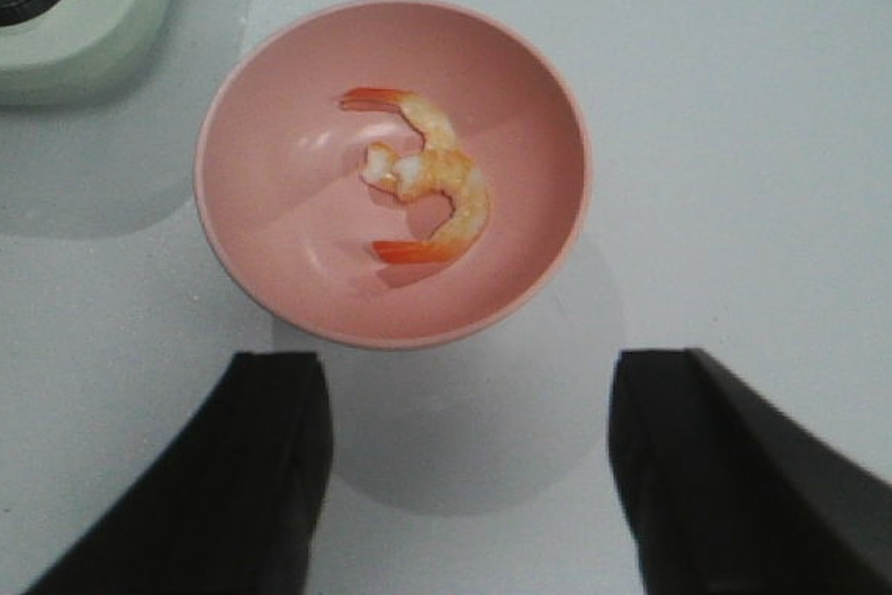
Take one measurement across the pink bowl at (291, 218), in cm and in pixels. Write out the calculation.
Real size ≈ 13.6 cm
Edges: (196, 173), (590, 173)
Apparent size = 590 - 196 = 394 px
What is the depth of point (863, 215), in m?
0.33
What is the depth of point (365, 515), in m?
0.27
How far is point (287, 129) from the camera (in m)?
0.31
